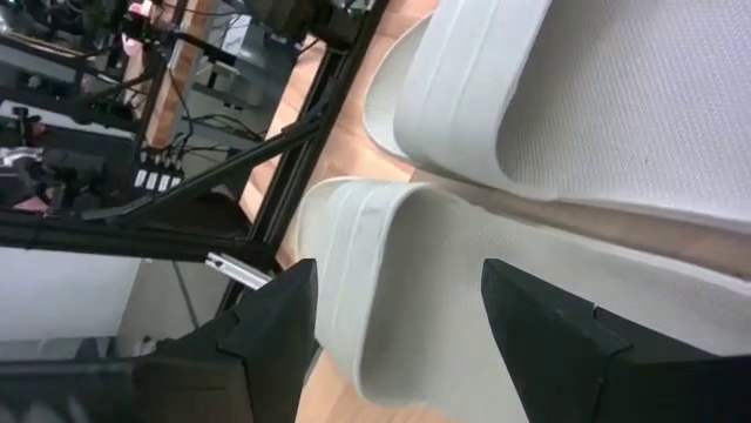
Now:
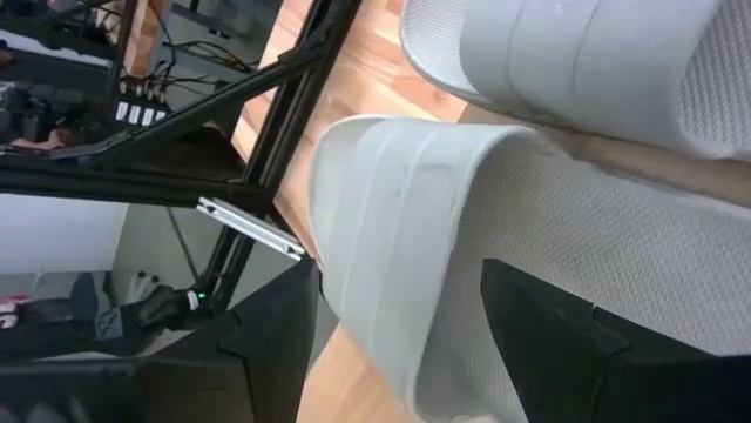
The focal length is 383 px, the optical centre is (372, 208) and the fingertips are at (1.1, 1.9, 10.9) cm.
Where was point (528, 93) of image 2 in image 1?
[435, 155]
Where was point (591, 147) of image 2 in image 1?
[496, 198]
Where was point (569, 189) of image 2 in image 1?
[466, 226]
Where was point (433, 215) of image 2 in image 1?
[368, 246]
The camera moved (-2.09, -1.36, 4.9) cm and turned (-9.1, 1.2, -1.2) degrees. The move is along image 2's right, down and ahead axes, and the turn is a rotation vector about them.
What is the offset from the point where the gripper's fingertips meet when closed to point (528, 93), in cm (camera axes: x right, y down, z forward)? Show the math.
Same point in image 1: (435, 155)
Lens distortion: small
With the camera's turn undone = (435, 155) rotated by (9.1, -1.2, 1.2) degrees = (431, 93)
Parallax in x = 431 − 528 = -97 px
Pixels from centre = 431 − 372 = 59 px
Depth = (focal length × move right − pixels from centre × move ahead) / parallax = (383 × (-2.09) − 59 × 4.9) / (-97) = (-800.47 − 289.1) / (-97) = -1089.57 / (-97) = 11.2 cm
Right of the camera = (x − centre x) × depth / focal length = (528 − 372) × 11.2 / 383 = 4.6 cm
Down from the camera = (y − centre y) × depth / focal length = (93 − 208) × 11.2 / 383 = -3.4 cm
From the fingertips = (right, down, depth) − fingertips = (4.6, -3.4, 11.2) − (1.1, 1.9, 10.9) = (3.5, -5.3, 0.3) cm
If I closed now, would that point be between the fingertips? no
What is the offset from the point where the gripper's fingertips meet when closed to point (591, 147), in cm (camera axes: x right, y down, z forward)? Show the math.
Same point in image 1: (496, 198)
Lens distortion: small
With the camera's turn undone = (496, 198) rotated by (9.1, -1.2, 1.2) degrees = (490, 139)
Parallax in x = 490 − 591 = -101 px
Pixels from centre = 490 − 372 = 118 px
Depth = (focal length × move right − pixels from centre × move ahead) / parallax = (383 × (-2.09) − 118 × 4.9) / (-101) = (-800.47 − 578.2) / (-101) = -1378.67 / (-101) = 13.7 cm
Right of the camera ≈ 8.0 cm
Down from the camera ≈ -2.2 cm
From the fingertips = (right, down, depth) − fingertips = (8.0, -2.2, 13.7) − (1.1, 1.9, 10.9) = (6.9, -4.1, 2.8) cm
If I closed now, would that point be between the fingertips? no
